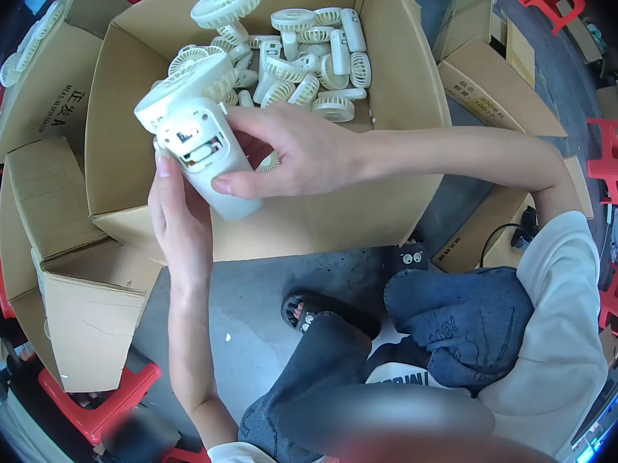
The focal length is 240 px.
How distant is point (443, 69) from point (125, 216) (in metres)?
0.71

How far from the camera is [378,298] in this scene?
57.6 cm

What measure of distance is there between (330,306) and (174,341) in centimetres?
44.1

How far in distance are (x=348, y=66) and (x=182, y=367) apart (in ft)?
2.00

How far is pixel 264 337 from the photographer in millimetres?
624

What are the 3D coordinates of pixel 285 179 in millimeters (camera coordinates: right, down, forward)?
(-15, -34, 153)

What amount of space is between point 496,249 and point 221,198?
51.1cm

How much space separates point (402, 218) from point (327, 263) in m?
0.29

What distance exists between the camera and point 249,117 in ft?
0.47

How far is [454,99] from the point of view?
485 millimetres

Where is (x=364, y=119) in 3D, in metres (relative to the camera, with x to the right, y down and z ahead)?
(0.128, -0.256, 0.491)

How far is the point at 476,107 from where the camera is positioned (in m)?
0.45

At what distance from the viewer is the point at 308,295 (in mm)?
591

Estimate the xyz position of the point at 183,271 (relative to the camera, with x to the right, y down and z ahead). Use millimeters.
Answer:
(-98, 31, 166)

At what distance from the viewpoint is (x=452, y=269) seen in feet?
1.55

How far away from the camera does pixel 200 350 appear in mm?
229

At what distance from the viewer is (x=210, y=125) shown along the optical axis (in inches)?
4.94
